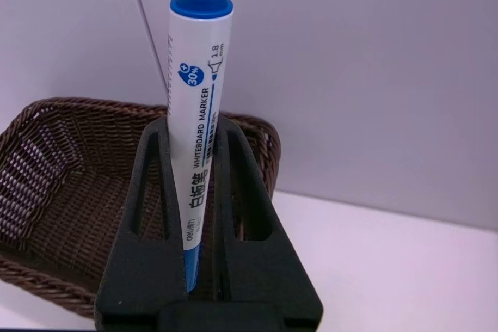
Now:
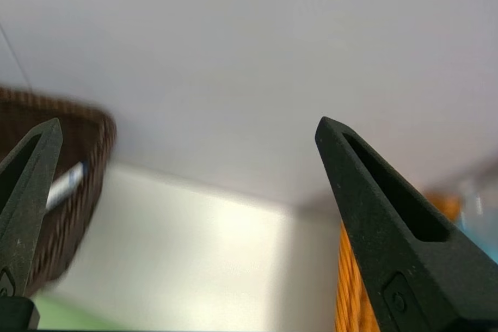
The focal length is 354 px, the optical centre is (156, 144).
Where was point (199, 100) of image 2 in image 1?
[394, 95]
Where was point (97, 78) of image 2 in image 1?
[255, 83]
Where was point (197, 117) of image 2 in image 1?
[386, 119]
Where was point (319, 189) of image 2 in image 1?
out of view
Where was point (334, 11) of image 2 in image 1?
out of view
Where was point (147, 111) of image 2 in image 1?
[314, 117]
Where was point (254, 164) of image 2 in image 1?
[459, 176]
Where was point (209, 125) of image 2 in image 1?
[401, 129]
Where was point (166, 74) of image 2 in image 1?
[354, 66]
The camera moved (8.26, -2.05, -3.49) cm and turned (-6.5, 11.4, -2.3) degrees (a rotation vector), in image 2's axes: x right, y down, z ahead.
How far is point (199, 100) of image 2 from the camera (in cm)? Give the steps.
Match in image 1: (394, 95)
Lens distortion: small
With the camera's turn undone = (394, 95) rotated by (6.5, -11.4, 2.3) degrees = (308, 68)
Shift in x = 308 − 199 = 109 px
Pixels from centre = 308 − 156 = 152 px
Depth = (focal length × move right − pixels from centre × move ahead) ÷ shift = (354 × 8.26 − 152 × (-3.49)) ÷ 109 = (2924.04 − (-530.48)) ÷ 109 = 3454.52 ÷ 109 = 31.7 cm
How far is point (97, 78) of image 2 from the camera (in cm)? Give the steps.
Match in image 1: (255, 83)
Lens distortion: small
With the camera's turn undone = (255, 83) rotated by (6.5, -11.4, 2.3) degrees = (187, 46)
Shift in x = 187 − 97 = 90 px
Pixels from centre = 187 − 156 = 31 px
Depth = (focal length × move right − pixels from centre × move ahead) ÷ shift = (354 × 8.26 − 31 × (-3.49)) ÷ 90 = (2924.04 − (-108.19)) ÷ 90 = 3032.23 ÷ 90 = 33.7 cm
